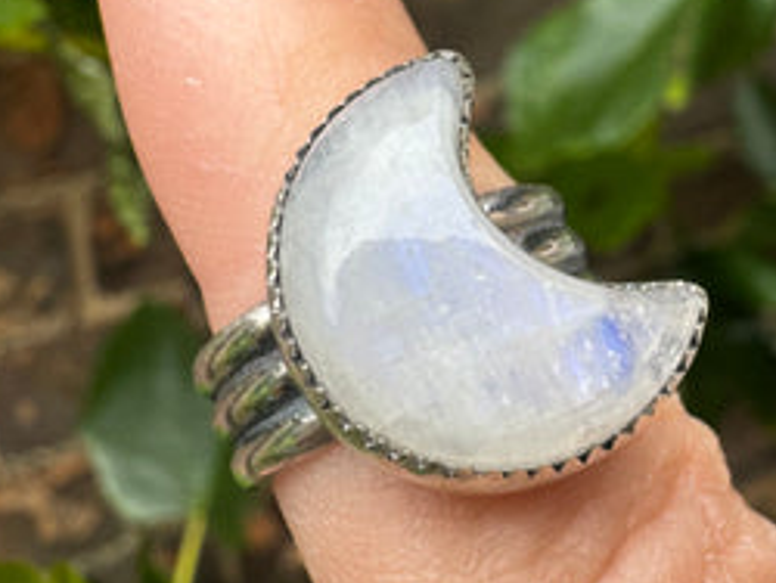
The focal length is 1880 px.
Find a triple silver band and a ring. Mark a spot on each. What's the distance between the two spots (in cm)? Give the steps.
Triple silver band: at (271, 379), depth ≈ 9.5 cm
Ring: at (433, 308), depth ≈ 9.0 cm
Offset across the image ≈ 0.9 cm
Depth offset = 9.5 - 9.0 = 0.5 cm
Straight-line distance = √(offset across the image² + depth offset²) = √(0.9² + 0.5²) = 1.0 cm
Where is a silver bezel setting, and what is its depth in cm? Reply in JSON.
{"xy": [339, 410], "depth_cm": 9.0}
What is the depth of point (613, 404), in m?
0.091
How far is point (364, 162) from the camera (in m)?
0.092
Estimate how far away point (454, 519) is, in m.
0.094
